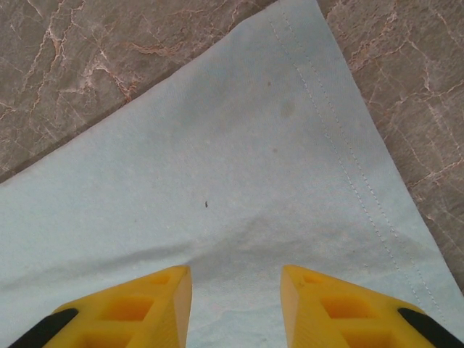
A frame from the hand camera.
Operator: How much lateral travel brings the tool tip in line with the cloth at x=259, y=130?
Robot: For the cloth: 1.3 cm right.
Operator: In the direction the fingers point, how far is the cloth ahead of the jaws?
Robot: About 7.4 cm, forward only.
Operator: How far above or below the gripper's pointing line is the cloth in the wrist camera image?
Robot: Target offset 2.7 cm up.
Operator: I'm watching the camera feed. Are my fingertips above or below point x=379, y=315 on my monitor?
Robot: In the photo, the fingertips are above point x=379, y=315.
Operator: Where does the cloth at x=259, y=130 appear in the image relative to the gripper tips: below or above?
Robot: In the image, the cloth at x=259, y=130 is above the gripper tips.
